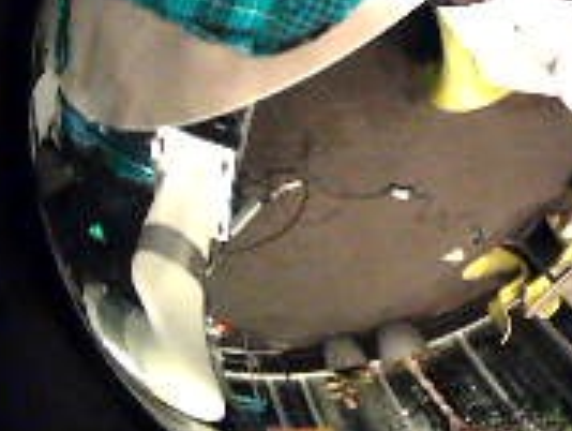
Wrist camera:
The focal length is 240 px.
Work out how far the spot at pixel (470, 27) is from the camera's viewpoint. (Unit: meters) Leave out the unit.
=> 0.289
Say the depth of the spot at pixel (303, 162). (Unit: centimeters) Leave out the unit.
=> 121.2
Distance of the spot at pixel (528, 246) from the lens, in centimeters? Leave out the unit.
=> 192.5
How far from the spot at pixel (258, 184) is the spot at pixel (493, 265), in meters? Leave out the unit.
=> 2.211
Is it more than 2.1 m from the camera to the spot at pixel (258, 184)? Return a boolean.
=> false
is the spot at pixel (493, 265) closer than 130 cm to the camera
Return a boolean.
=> false
